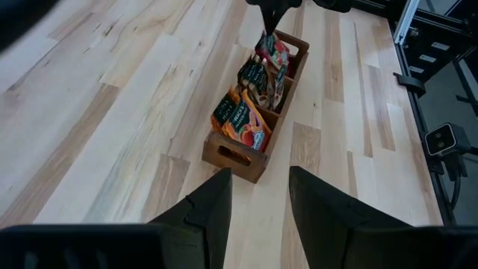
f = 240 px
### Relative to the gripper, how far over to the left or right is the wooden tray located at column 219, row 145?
3 cm to the left

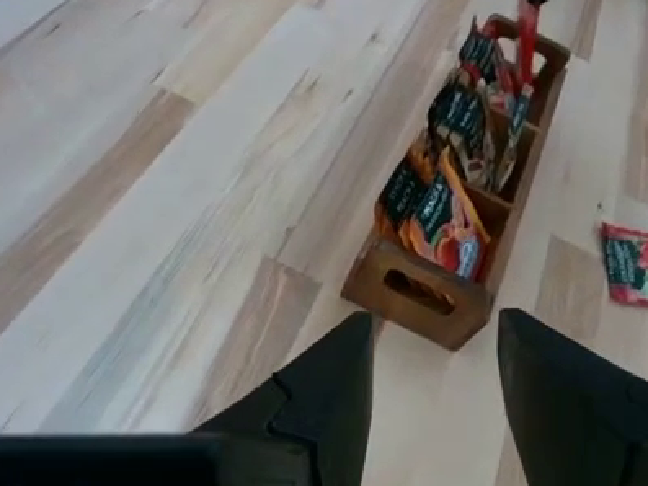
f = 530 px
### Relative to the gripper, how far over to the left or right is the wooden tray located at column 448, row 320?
2 cm to the right

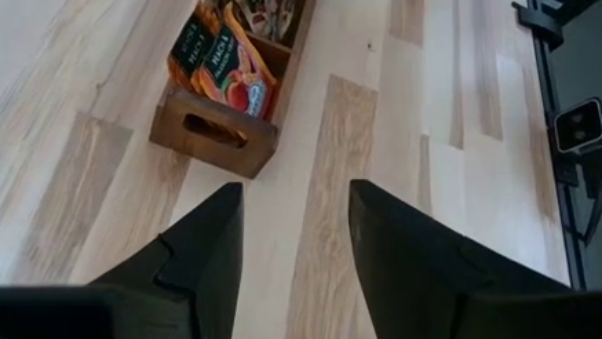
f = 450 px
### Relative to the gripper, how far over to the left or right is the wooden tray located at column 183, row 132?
6 cm to the left

